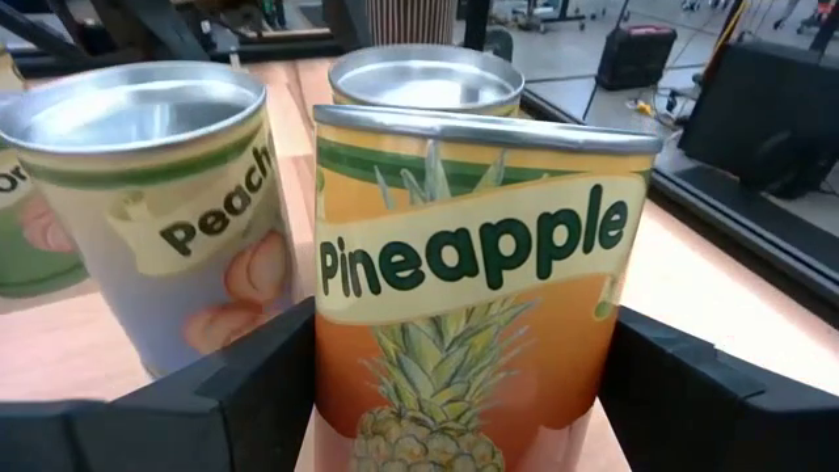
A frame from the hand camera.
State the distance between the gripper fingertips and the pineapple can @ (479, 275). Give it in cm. 4.2 centimeters.
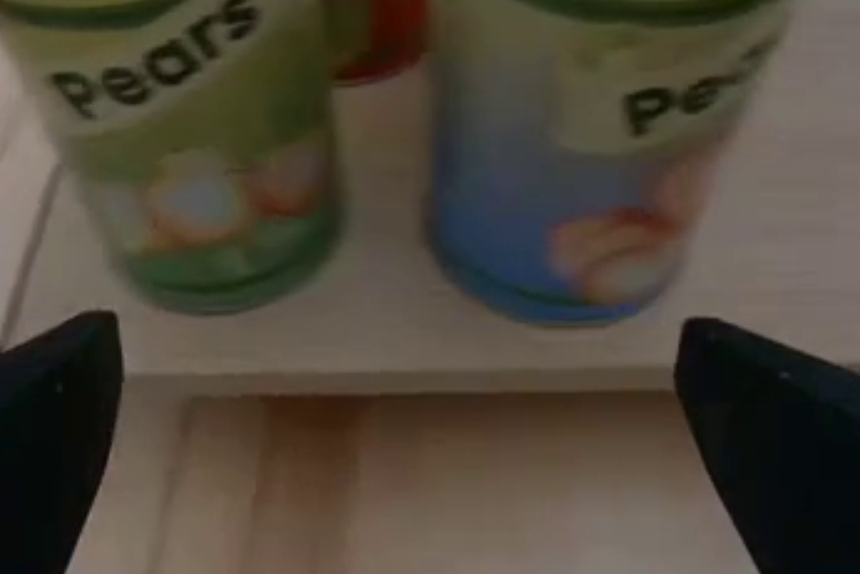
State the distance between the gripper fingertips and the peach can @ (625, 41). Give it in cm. 5.8 centimeters.
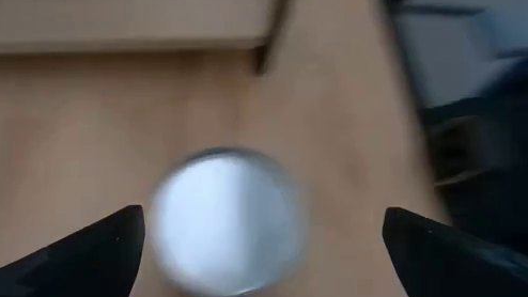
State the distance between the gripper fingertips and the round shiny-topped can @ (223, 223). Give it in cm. 4.3 centimeters.
